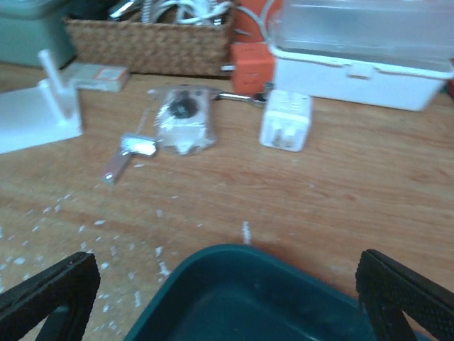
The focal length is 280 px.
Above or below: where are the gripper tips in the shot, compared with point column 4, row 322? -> Above
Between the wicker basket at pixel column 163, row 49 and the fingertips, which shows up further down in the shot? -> The fingertips
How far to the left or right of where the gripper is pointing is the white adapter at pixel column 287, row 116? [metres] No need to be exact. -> Right 0.07 metres
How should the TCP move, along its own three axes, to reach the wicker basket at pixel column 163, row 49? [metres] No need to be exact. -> Left 0.11 metres, up 0.05 metres, forward 0.40 metres
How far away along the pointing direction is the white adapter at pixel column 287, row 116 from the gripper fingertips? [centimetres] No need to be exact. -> 25 centimetres
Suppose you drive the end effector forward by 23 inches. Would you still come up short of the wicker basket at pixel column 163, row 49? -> Nope
